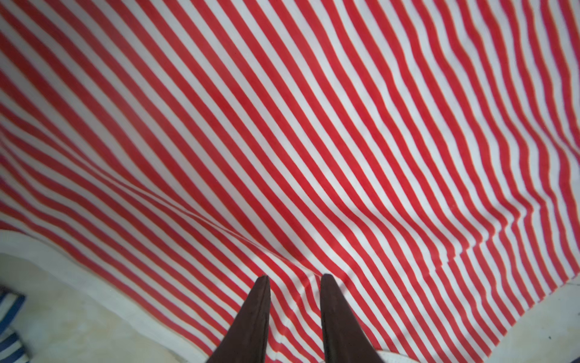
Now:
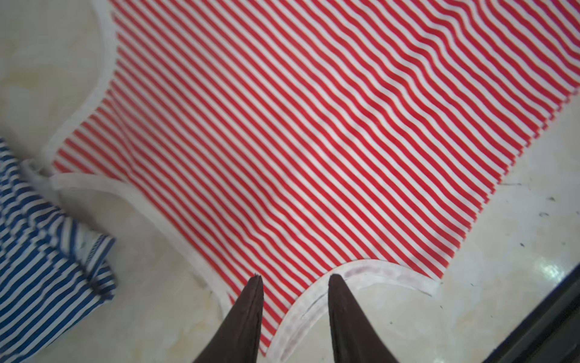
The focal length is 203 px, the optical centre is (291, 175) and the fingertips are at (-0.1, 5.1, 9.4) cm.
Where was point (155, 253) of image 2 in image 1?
[105, 321]
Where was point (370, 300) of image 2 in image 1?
out of view
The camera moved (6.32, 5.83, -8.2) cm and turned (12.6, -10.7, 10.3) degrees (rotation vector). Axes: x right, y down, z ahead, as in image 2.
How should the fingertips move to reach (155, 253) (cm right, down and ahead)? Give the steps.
Same point in image 1: (105, 321)
Lens distortion: small
Without the rotation = (105, 321) rotated by (-12.6, 10.7, -10.3) degrees = (168, 406)
Disparity in y = 406 - 253 = 153 px
Pixels from centre = 406 - 175 = 231 px
Depth = (focal length * move down - pixels from centre * move ahead) / disparity = (203 * 5.83 - 231 * (-8.2)) / 153 = (1183.49 - (-1894.2)) / 153 = 3077.69 / 153 = 20.1 cm
Right of the camera: about -13.6 cm
Down from the camera: about 7.3 cm
Offset = (right, down, depth) - fingertips = (-13.6, 7.3, 20.1) - (-0.1, 5.1, 9.4) = (-13.5, 2.2, 10.7) cm
Would closing now pinch that exact spot? no
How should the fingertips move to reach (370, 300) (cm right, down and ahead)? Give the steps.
Same point in image 1: out of view, so can't triangulate
Depth: about 19.3 cm
Right of the camera: about 7.5 cm
Down from the camera: about 11.1 cm
Offset = (right, down, depth) - fingertips = (7.5, 11.1, 19.3) - (-0.1, 5.1, 9.4) = (7.6, 6.0, 9.9) cm
Would closing now pinch that exact spot? no
